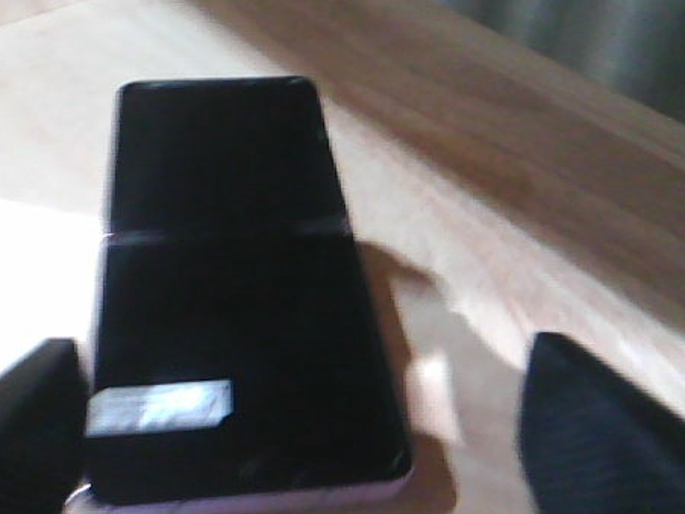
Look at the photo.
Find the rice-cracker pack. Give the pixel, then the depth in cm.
This image doesn't seem to have a rice-cracker pack in it.
Give a pixel on a phone, and its distance along the optical axis in cm.
(226, 273), 22.6 centimetres
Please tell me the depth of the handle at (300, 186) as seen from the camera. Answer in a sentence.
I'd need a view that shows the handle, and this one doesn't.
